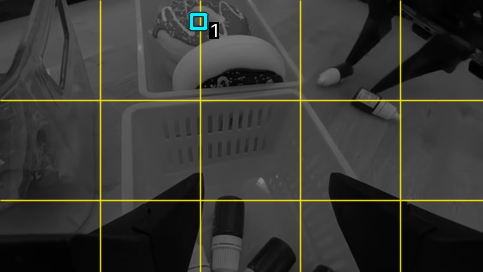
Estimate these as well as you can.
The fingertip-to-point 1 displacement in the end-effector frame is 0.049 m left, 0.078 m up and 0.129 m forward.
